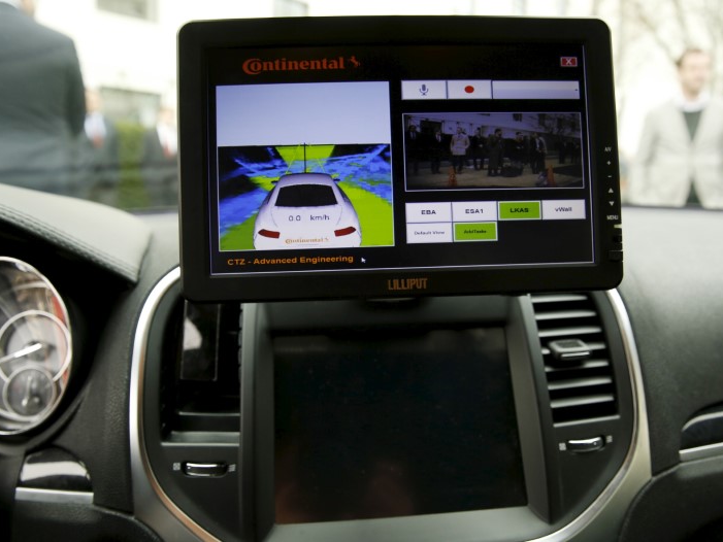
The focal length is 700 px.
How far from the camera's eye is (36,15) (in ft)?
6.98

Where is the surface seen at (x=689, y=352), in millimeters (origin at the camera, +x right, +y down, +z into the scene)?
(802, 200, 1700)

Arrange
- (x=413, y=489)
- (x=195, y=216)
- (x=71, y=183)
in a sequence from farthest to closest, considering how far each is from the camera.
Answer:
(x=71, y=183) → (x=413, y=489) → (x=195, y=216)

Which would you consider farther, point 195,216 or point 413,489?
point 413,489

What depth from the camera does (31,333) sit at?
1.53 metres

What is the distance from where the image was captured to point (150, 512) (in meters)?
1.41

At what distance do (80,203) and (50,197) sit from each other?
0.10 meters

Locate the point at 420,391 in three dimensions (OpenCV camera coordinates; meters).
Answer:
(0.13, 0.26, 1.49)

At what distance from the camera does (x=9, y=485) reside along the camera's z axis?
150 cm

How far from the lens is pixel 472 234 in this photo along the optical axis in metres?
1.28

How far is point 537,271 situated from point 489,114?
30cm

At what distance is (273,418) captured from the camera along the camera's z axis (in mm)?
1445

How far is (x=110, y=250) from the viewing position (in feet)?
4.97

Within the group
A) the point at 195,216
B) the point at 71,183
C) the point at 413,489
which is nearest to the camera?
the point at 195,216

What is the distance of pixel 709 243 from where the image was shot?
6.83ft

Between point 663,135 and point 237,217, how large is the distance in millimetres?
1852

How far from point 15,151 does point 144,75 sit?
458 mm

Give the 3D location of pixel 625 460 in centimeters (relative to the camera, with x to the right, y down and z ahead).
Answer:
(58, 42, 153)

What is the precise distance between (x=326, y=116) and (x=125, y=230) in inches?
26.8

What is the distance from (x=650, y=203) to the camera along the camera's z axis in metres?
2.46

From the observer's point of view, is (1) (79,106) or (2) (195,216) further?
(1) (79,106)

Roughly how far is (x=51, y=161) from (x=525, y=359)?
1.58 metres
